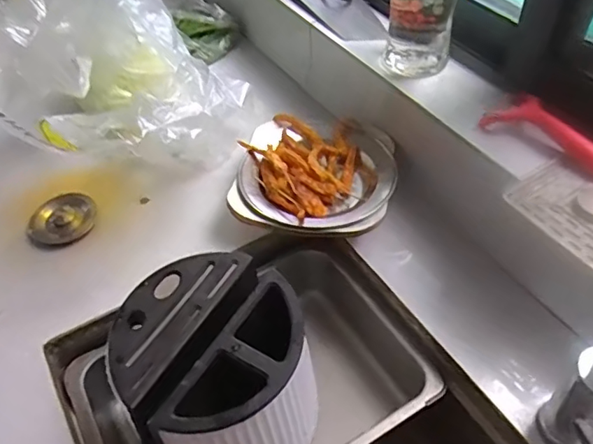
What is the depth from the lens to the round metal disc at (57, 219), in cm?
67.8
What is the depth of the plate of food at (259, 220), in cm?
68.1
